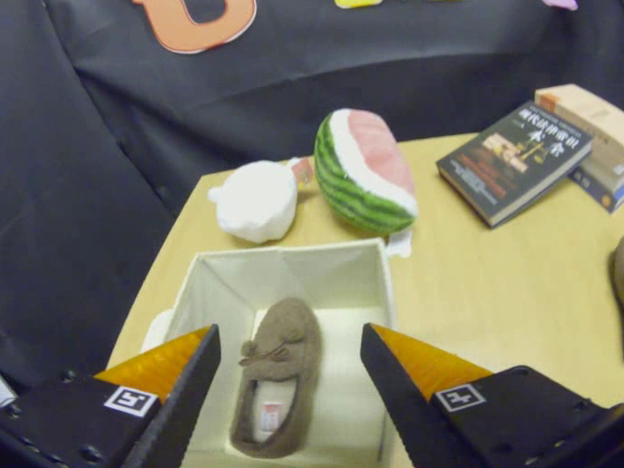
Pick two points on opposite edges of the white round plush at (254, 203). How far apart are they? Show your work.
Real span ≈ 13.8 cm
Edge pixels: (217, 216), (296, 190)
Apparent span = √((296 - 217)² + (216 - 190)²) = 83 px
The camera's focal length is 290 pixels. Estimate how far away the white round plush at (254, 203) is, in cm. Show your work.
Depth = focal length × real span / apparent span = 290 × 13.8 / 83 = 48.2 cm
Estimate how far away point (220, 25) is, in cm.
56.6
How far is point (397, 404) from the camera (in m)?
0.082
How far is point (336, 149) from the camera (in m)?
0.427
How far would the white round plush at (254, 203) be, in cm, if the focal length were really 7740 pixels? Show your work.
Depth = focal length × real span / apparent span = 7740 × 13.8 / 83 = 1286.9 cm
